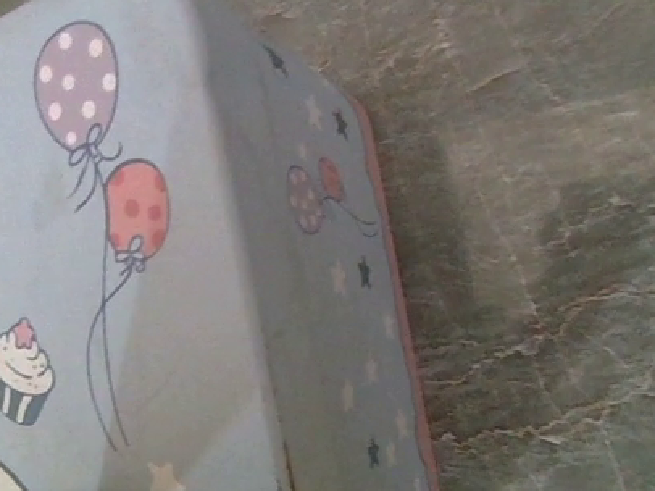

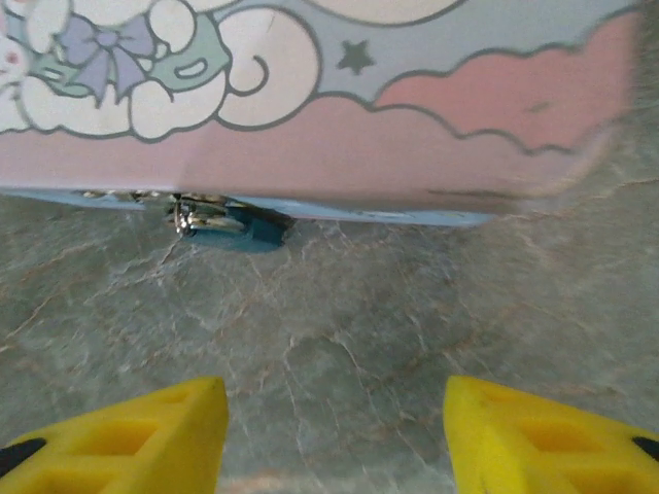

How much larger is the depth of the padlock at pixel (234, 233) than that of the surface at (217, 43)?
4.5 cm.
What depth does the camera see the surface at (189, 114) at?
7.0 cm.
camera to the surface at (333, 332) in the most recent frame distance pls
13.7 cm.
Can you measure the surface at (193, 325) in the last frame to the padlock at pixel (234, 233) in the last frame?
5.4 cm.
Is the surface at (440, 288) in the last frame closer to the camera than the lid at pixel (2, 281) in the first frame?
Nope.
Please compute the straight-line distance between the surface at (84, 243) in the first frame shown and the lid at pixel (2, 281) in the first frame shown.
1.8 cm.
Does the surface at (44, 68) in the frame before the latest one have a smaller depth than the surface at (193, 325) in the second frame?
Yep.
